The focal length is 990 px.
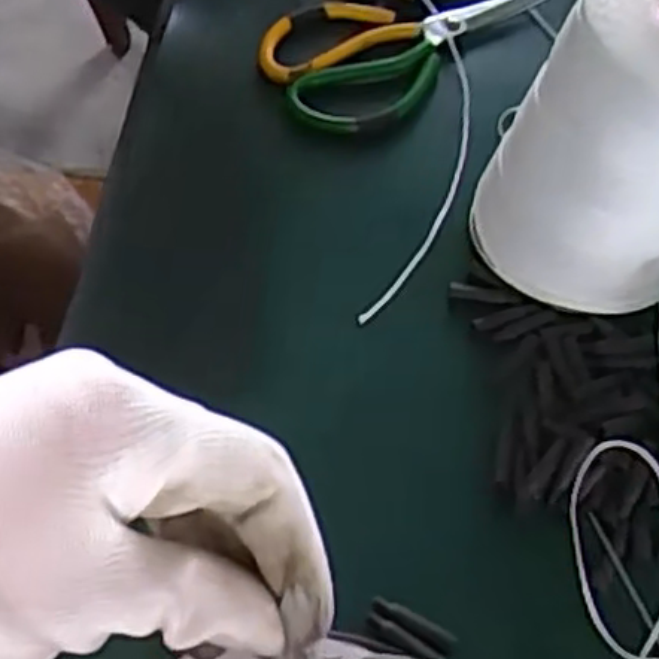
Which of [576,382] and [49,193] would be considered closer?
[576,382]

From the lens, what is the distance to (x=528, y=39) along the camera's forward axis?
634mm

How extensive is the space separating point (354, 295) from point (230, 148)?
0.454ft

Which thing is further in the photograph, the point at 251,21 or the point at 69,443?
the point at 251,21

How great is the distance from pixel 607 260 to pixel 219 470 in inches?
11.76

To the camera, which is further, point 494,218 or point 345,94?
point 345,94

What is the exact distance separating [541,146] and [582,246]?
5.4 cm

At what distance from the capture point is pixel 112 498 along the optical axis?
238mm

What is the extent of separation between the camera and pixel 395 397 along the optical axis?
50.9cm

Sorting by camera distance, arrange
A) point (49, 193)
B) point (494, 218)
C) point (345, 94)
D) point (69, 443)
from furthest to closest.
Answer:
point (49, 193), point (345, 94), point (494, 218), point (69, 443)

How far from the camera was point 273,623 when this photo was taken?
9.96 inches

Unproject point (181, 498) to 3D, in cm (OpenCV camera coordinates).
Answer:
(-3.7, 4.2, 24.2)

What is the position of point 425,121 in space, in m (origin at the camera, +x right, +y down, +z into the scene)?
(0.055, -0.122, 0.584)

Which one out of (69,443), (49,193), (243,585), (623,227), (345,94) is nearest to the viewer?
(69,443)

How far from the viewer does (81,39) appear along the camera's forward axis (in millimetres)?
1570

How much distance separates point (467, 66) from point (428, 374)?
0.217 m

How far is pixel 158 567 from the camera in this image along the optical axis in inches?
9.69

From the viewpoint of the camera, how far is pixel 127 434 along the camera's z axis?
23.4cm

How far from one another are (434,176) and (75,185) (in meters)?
0.480

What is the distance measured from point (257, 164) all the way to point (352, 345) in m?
0.141

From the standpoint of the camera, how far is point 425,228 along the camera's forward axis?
549 mm

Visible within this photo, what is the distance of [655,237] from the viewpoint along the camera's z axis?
469 mm

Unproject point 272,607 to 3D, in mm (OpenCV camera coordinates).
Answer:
(-15, 71, 254)
